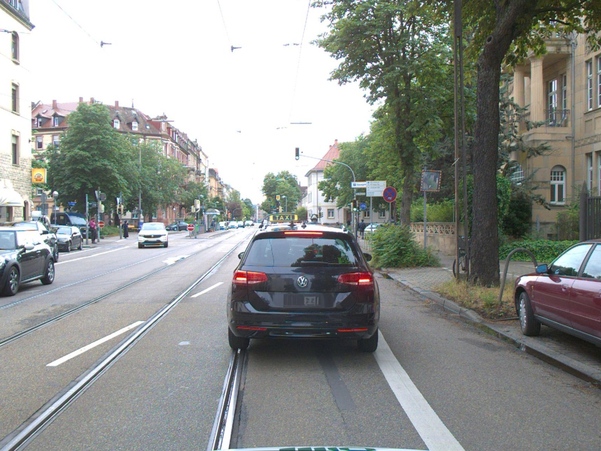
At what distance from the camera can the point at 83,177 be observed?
61.1m

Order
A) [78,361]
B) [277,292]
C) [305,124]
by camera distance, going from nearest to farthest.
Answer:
1. [277,292]
2. [78,361]
3. [305,124]

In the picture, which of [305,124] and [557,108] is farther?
[305,124]

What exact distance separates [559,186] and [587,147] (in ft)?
19.6

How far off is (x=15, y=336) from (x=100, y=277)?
8990 millimetres

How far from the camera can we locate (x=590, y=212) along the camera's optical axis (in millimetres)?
16422

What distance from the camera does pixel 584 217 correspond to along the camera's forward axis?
16.6 meters

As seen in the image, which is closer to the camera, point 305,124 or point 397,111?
point 397,111

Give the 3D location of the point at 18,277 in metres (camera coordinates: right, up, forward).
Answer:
(-6.07, -1.07, 13.02)

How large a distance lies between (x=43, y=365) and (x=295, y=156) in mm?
36581

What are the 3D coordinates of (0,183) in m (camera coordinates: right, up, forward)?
(-19.77, 2.65, 39.76)

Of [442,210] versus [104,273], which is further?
[442,210]

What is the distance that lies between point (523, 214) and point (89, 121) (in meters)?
47.9

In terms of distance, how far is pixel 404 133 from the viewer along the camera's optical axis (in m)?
22.1

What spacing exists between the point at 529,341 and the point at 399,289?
21.1ft

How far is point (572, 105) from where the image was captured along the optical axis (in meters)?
28.9

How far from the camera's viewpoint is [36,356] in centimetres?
690

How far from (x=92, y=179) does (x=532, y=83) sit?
152ft

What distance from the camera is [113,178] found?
208 ft

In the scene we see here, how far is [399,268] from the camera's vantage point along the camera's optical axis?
21.1m

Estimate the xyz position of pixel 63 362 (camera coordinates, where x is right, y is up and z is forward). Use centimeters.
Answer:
(-260, -143, 663)

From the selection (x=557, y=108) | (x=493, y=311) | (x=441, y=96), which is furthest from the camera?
(x=557, y=108)

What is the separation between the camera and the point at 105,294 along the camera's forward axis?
1314 cm
